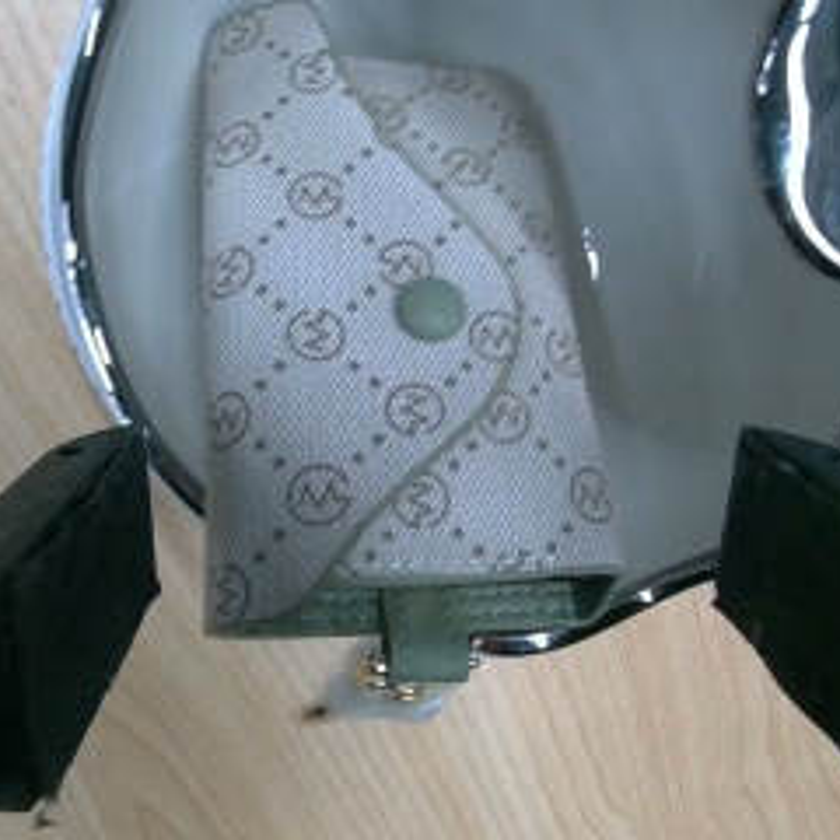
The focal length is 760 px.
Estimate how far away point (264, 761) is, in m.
0.22
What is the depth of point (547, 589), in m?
0.12
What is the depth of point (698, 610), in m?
0.25
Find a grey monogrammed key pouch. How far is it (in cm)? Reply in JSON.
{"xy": [404, 467], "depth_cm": 10.4}
